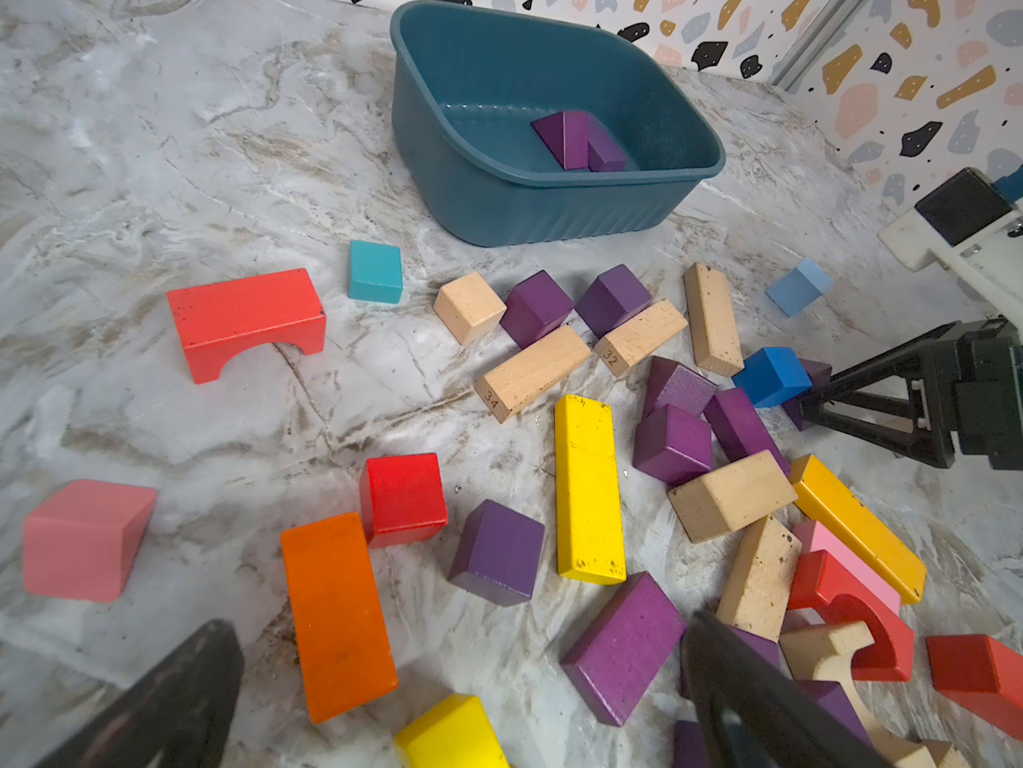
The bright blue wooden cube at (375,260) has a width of 27 mm.
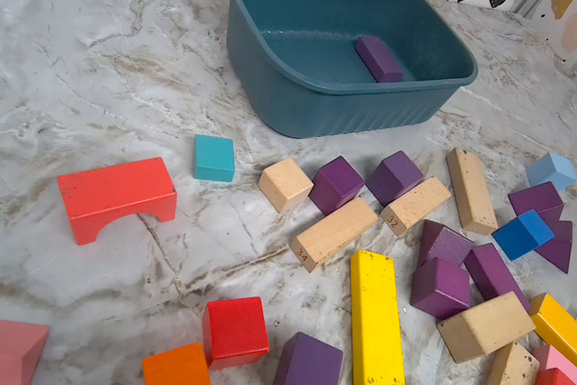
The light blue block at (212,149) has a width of 27 mm.
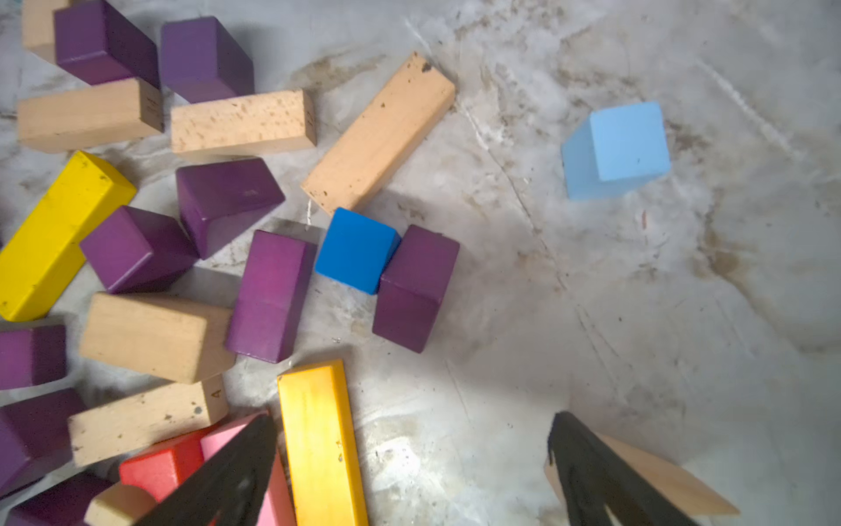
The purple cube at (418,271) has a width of 28 mm.
